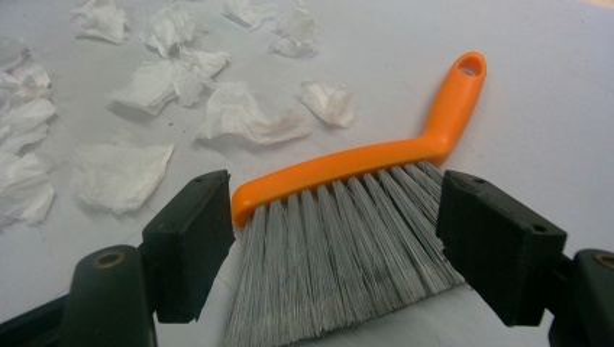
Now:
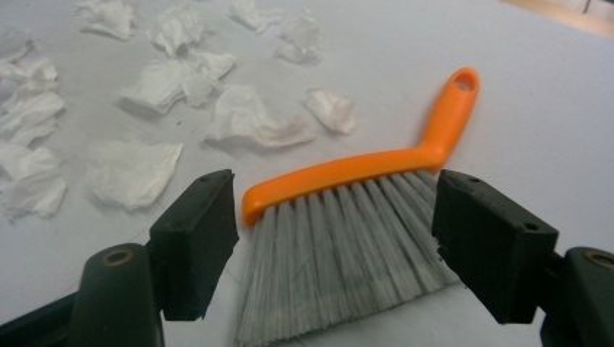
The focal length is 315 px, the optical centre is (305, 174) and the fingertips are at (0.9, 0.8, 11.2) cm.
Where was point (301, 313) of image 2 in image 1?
[293, 319]
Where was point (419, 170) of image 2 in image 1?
[421, 162]
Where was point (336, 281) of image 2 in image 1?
[331, 284]
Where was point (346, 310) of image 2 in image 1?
[342, 314]
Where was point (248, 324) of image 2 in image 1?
[235, 332]
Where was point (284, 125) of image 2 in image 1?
[277, 120]
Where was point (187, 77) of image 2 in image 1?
[178, 76]
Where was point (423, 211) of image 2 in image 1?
[426, 206]
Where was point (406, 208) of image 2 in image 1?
[407, 203]
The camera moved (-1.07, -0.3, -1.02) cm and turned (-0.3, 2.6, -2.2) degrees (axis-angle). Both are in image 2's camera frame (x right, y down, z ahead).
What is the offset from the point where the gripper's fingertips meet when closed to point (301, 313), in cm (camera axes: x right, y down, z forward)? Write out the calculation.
Same point in image 1: (293, 319)
Lens distortion: small
Without the rotation = (293, 319) rotated by (0.3, -2.6, 2.2) degrees = (273, 317)
Shift in x = 273 − 301 = -28 px
Pixels from centre = 273 − 305 = -32 px
Depth = (focal length × move right − pixels from centre × move ahead) ÷ shift = (315 × (-1.07) − (-32) × (-1.02)) ÷ (-28) = (-337.05 − 32.64) ÷ (-28) = -369.69 ÷ (-28) = 13.2 cm
Right of the camera = (x − centre x) × depth ÷ focal length = (301 − 305) × 13.2 ÷ 315 = -0.2 cm
Down from the camera = (y − centre y) × depth ÷ focal length = (313 − 174) × 13.2 ÷ 315 = 5.8 cm
From the fingertips = (right, down, depth) − fingertips = (-0.2, 5.8, 13.2) − (0.9, 0.8, 11.2) = (-1.1, 5.0, 2.0) cm
Between the fingers? no
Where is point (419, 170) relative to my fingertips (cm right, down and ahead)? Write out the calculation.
Same point in image 1: (421, 162)
Lens distortion: small
Without the rotation = (421, 162) rotated by (0.3, -2.6, 2.2) degrees = (405, 165)
Shift in x = 405 − 419 = -14 px
Pixels from centre = 405 − 305 = 100 px
Depth = (focal length × move right − pixels from centre × move ahead) ÷ shift = (315 × (-1.07) − 100 × (-1.02)) ÷ (-14) = (-337.05 − (-102)) ÷ (-14) = -235.05 ÷ (-14) = 16.8 cm
Right of the camera = (x − centre x) × depth ÷ focal length = (419 − 305) × 16.8 ÷ 315 = 6.1 cm
Down from the camera = (y − centre y) × depth ÷ focal length = (170 − 174) × 16.8 ÷ 315 = -0.2 cm
From the fingertips = (right, down, depth) − fingertips = (6.1, -0.2, 16.8) − (0.9, 0.8, 11.2) = (5.2, -1.0, 5.6) cm
Between the fingers? no
